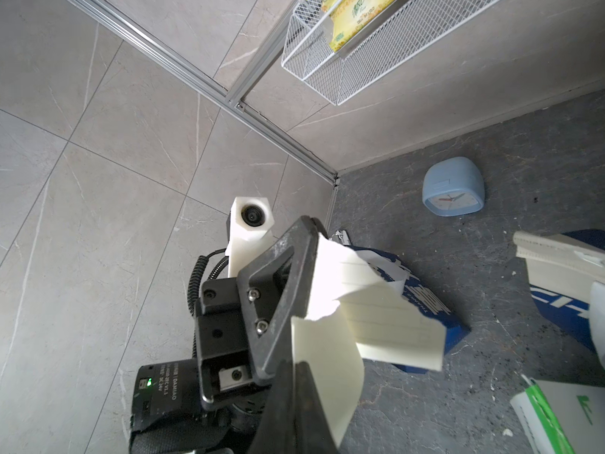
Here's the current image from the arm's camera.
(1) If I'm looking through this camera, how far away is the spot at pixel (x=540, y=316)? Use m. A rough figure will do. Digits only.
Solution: 0.38
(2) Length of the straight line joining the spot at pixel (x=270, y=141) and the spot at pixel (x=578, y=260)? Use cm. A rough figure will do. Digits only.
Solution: 75
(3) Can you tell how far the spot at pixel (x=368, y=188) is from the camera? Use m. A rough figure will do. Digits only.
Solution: 0.76
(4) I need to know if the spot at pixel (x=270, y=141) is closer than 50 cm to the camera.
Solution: No.
